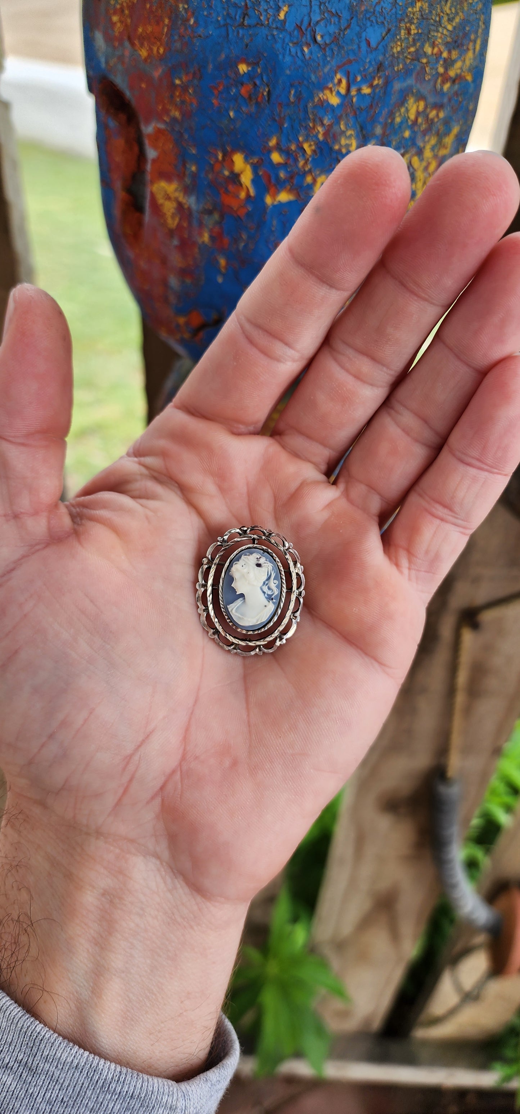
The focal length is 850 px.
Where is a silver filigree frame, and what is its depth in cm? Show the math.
Pixel: (286, 587)
Edge pixels: (251, 656), (252, 526)
Apparent size = √((252 - 251)² + (656 - 526)²) = 130 px
True size ≈ 2.9 cm
Depth = focal length × true size / apparent size = 850 × 2.9 / 130 = 19.0 cm
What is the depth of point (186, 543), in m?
0.187
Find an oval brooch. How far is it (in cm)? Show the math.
Pixel: (251, 591)
Edge pixels: (247, 656), (253, 526)
Apparent size = √((253 - 247)² + (656 - 526)²) = 130 px
True size ≈ 2.9 cm
Depth = focal length × true size / apparent size = 850 × 2.9 / 130 = 19.0 cm
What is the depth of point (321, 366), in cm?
18.1
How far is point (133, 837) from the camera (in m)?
0.181
